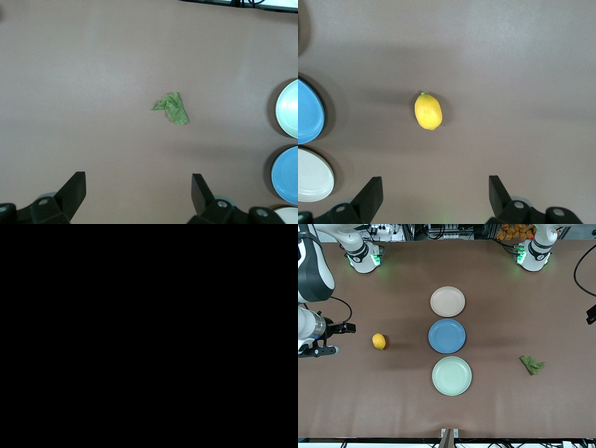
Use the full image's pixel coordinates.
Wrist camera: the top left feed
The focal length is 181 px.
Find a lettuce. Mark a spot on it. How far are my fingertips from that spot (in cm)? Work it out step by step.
Where the fingertips would meet: at (139, 182), depth ~ 16.4 cm
Lettuce: at (172, 108), depth ~ 59.2 cm
Ahead = object depth - fingertip depth = 59.2 - 16.4 = 42.8 cm
Right of the fingertips ~ 8.2 cm
Down from the fingertips ~ -8.2 cm
Total distance = sqrt(ahead**2 + right**2 + down**2) = sqrt(42.8**2 + 8.2**2 + (-8.2)**2) = 44.3 cm
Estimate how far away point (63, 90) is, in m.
0.619
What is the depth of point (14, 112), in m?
0.631
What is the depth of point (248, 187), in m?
0.608
